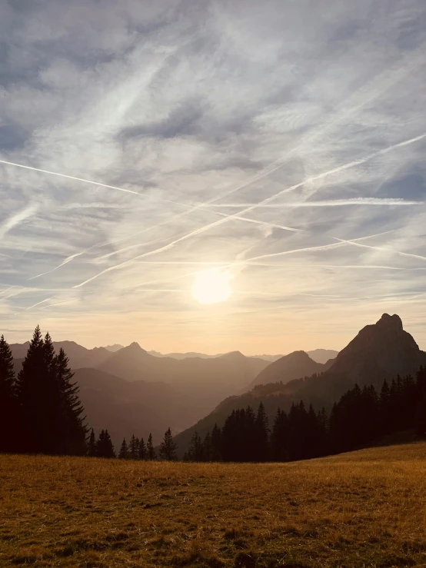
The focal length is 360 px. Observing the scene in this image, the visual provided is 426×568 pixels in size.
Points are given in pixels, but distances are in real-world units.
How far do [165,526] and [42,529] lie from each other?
433 cm

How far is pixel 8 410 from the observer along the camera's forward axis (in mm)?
43938

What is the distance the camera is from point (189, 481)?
22672 millimetres

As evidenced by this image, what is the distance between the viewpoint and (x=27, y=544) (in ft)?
37.5

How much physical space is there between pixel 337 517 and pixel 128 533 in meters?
7.94

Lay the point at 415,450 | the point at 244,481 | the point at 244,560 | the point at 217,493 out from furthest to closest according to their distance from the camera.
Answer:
the point at 415,450
the point at 244,481
the point at 217,493
the point at 244,560

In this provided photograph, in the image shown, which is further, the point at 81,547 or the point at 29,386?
the point at 29,386

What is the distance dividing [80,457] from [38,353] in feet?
64.3

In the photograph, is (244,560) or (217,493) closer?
(244,560)

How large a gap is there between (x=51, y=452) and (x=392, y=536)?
4289cm

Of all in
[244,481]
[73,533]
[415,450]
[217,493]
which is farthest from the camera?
[415,450]

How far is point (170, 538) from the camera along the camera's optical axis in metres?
12.0

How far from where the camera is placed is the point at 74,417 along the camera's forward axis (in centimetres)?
5703

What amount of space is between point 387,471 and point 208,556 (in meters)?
21.3

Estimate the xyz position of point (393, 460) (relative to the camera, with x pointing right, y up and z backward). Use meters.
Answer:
(18.12, -17.78, -36.41)

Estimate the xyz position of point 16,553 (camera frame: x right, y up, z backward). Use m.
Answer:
(-5.70, -7.83, -10.51)

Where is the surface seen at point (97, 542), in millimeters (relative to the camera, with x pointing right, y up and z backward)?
(-3711, -8286, -11617)

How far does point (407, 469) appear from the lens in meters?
27.2

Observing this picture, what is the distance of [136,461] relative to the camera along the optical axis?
34.4 m

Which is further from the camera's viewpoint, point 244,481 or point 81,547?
point 244,481

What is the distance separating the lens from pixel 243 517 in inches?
573

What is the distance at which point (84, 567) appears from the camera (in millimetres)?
9883

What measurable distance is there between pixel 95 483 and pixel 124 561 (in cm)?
1226
